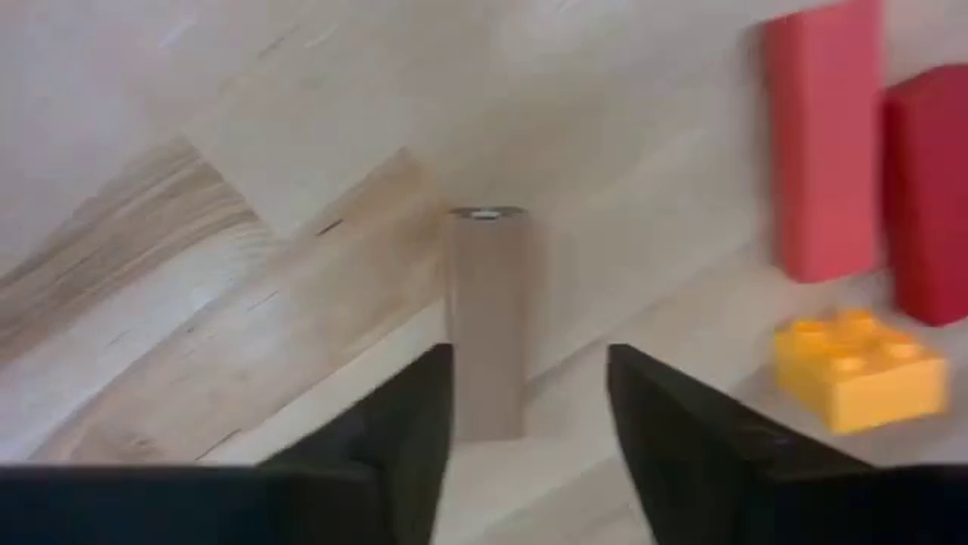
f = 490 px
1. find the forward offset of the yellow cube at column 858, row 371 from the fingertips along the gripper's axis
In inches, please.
1.0 in along the approach axis.
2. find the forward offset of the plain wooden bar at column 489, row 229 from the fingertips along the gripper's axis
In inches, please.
1.5 in along the approach axis.
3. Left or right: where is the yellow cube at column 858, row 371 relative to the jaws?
Right for the yellow cube at column 858, row 371.
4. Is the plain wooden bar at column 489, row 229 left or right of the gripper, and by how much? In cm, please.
Roughly 1.0 cm left.
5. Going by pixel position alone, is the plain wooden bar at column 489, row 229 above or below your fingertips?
The plain wooden bar at column 489, row 229 appears above the fingertips in the photo.
